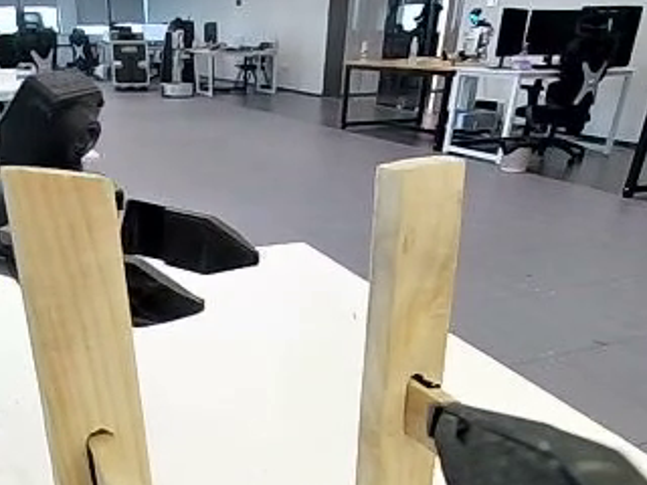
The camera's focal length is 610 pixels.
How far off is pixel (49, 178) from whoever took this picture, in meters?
Close to 0.164 meters.

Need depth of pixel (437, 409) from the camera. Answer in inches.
Its depth is about 3.8 inches.

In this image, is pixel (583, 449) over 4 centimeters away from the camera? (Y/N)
Y

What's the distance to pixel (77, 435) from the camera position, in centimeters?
I'd say 17.4 centimeters.

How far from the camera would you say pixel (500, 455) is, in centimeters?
Pixel (500, 455) sits about 8.0 centimeters away.

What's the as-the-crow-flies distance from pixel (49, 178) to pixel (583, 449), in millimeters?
It comes to 144 millimeters.

